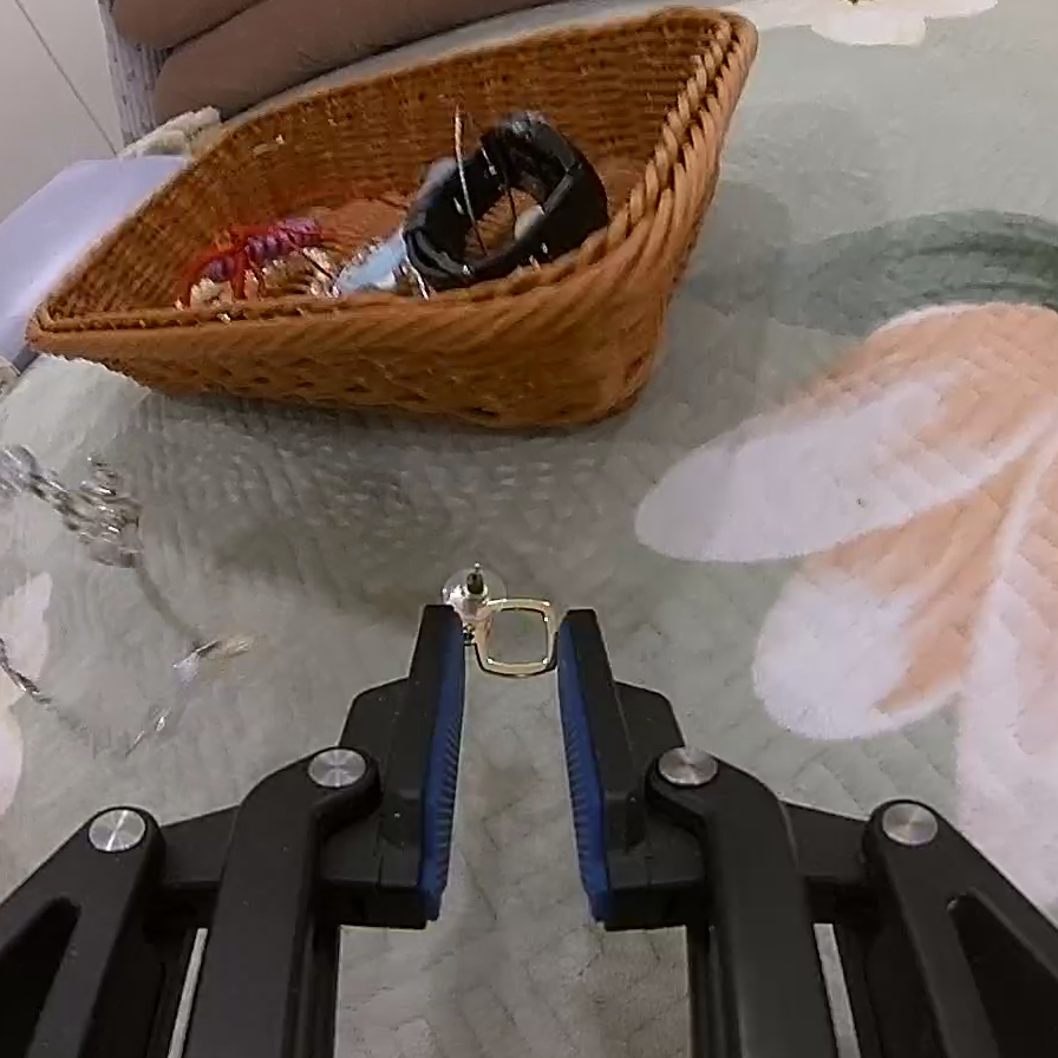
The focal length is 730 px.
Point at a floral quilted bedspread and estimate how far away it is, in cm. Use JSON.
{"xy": [1027, 487], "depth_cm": 13.4}
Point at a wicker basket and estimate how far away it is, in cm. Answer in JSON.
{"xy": [542, 333], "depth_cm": 13.9}
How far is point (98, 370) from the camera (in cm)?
36.8
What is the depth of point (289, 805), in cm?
7.2
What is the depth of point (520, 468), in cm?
19.8
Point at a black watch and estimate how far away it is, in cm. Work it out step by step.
Pixel: (522, 151)
Edge pixels: (419, 274), (579, 152)
Span in the image = √((579 − 419)² + (274 − 152)²) = 201 px
Physical span ≈ 6.0 cm
Distance from the camera = focal length × physical span ÷ span in the image = 730 × 6.0 ÷ 201 = 21.8 cm
